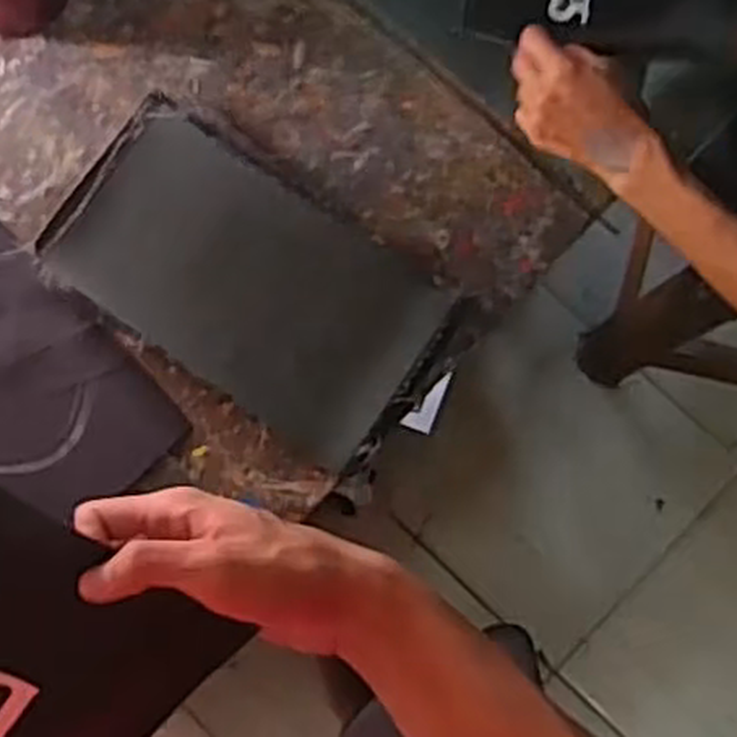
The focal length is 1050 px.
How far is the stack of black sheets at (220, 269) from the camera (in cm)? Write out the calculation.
Opposite edges: (92, 169), (398, 389)
Physical size ≈ 32.6 cm
Size in the image = sqrt((398 - 92)^2 + (389 - 169)^2) = 377 px
Depth = focal length * physical size / size in the image = 1050 * 32.6 / 377 = 90.8 cm
